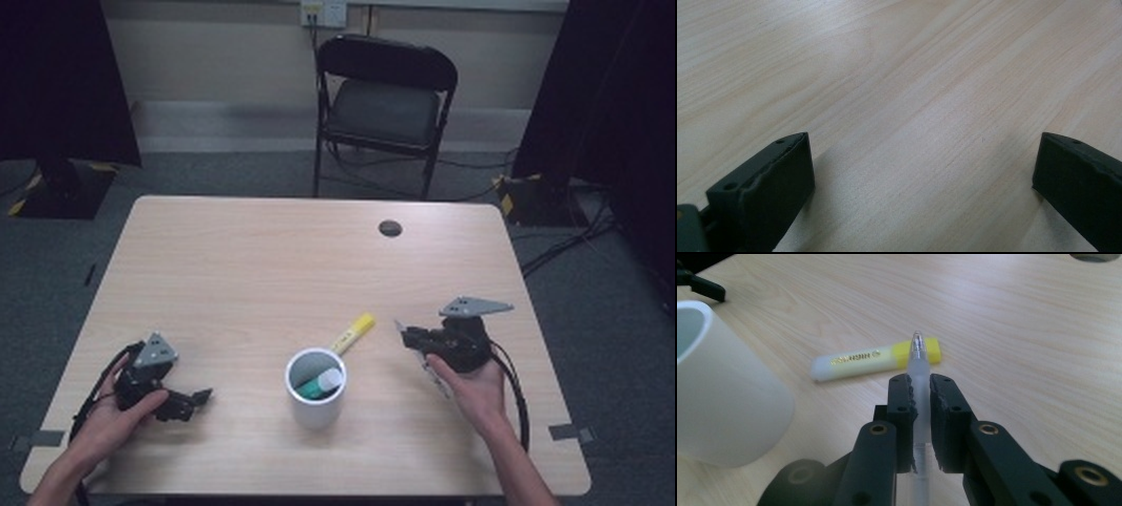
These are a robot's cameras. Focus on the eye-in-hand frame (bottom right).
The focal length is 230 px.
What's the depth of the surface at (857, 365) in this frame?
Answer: 20.4 centimeters
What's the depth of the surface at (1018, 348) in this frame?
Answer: 20.1 centimeters
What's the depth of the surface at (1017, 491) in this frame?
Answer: 4.7 centimeters
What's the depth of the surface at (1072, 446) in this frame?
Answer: 14.7 centimeters
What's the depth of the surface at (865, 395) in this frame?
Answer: 19.9 centimeters
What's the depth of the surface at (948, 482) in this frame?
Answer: 14.6 centimeters
